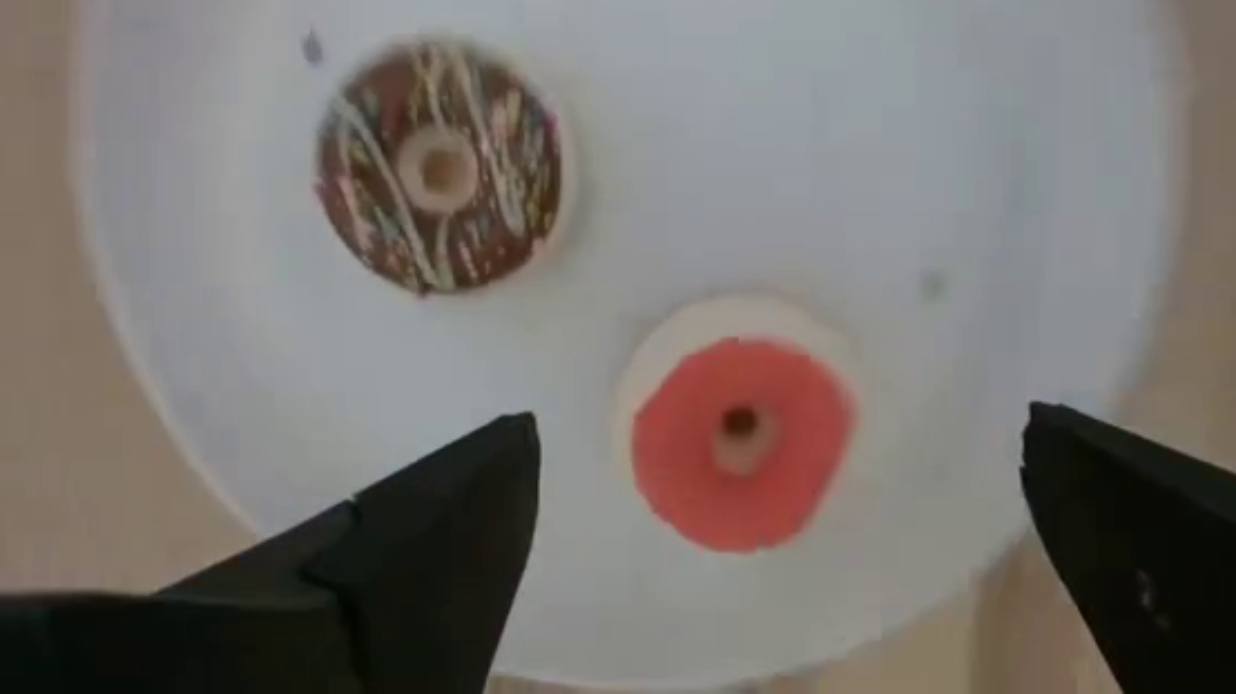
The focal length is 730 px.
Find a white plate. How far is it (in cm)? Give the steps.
Position in the image: (927, 92)
Opposite edges: (103, 291), (1156, 291)
Span in pixels = 1156 - 103 = 1053 px
True span: about 19.0 cm
Depth = focal length * true span / span in pixels = 730 * 19.0 / 1053 = 13.2 cm
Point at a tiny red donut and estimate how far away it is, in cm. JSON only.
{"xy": [739, 438], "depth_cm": 13.1}
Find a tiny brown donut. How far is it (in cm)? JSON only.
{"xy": [438, 164], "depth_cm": 13.0}
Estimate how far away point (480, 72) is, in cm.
12.8
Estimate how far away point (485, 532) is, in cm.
8.5
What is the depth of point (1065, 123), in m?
0.130
